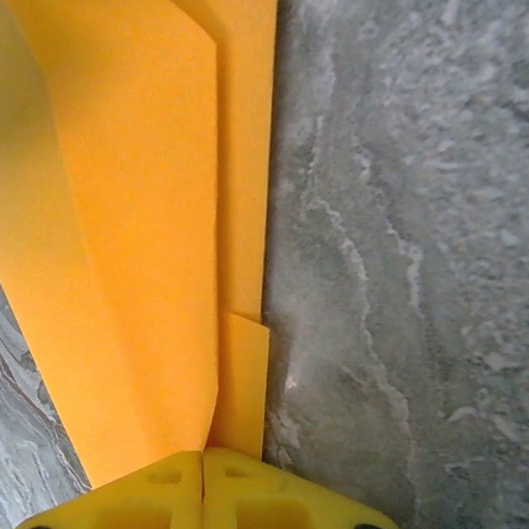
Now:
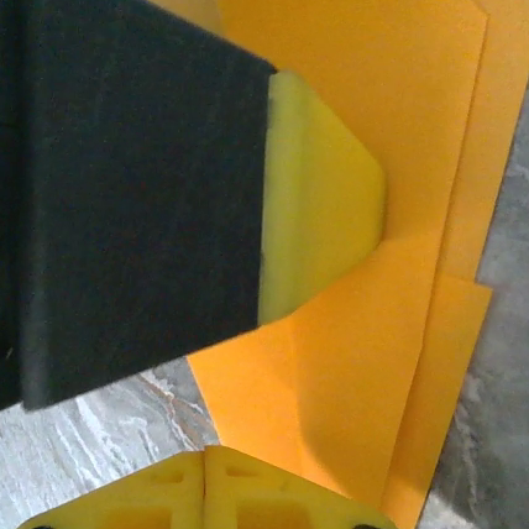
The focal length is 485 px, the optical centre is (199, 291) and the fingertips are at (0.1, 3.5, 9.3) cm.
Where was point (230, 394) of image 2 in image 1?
[89, 426]
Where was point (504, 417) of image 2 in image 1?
[322, 466]
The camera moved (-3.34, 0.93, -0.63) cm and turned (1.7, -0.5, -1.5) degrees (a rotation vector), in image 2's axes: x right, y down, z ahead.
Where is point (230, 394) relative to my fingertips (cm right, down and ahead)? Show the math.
In image 1: (89, 426)
Lens distortion: small
With the camera's turn undone = (89, 426) rotated by (-1.7, 0.5, 1.5) degrees = (89, 438)
Shift in x = 89 - 230 = -141 px
Pixels from centre = 89 - 199 = -110 px
Depth = (focal length * move right - pixels from centre * move ahead) / shift = (485 * (-3.34) - (-110) * (-0.63)) / (-141) = (-1619.9 - 69.3) / (-141) = -1689.2 / (-141) = 12.0 cm
Right of the camera = (x - centre x) * depth / focal length = (230 - 199) * 12.0 / 485 = 0.8 cm
Down from the camera = (y - centre y) * depth / focal length = (394 - 291) * 12.0 / 485 = 2.5 cm
Offset = (right, down, depth) - fingertips = (0.8, 2.5, 12.0) - (0.1, 3.5, 9.3) = (0.7, -1.0, 2.7) cm
Between the fingers? no
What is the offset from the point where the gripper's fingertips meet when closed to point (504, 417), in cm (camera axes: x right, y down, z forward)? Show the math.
In image 1: (322, 466)
Lens distortion: small
With the camera's turn undone = (322, 466) rotated by (-1.7, 0.5, 1.5) degrees = (323, 486)
Shift in x = 323 - 504 = -181 px
Pixels from centre = 323 - 199 = 124 px
Depth = (focal length * move right - pixels from centre * move ahead) / shift = (485 * (-3.34) - 124 * (-0.63)) / (-181) = (-1619.9 - (-78.12)) / (-181) = -1541.78 / (-181) = 8.5 cm
Right of the camera = (x - centre x) * depth / focal length = (504 - 199) * 8.5 / 485 = 5.3 cm
Down from the camera = (y - centre y) * depth / focal length = (417 - 291) * 8.5 / 485 = 2.2 cm
Offset = (right, down, depth) - fingertips = (5.3, 2.2, 8.5) - (0.1, 3.5, 9.3) = (5.2, -1.3, -0.8) cm
Between the fingers? no
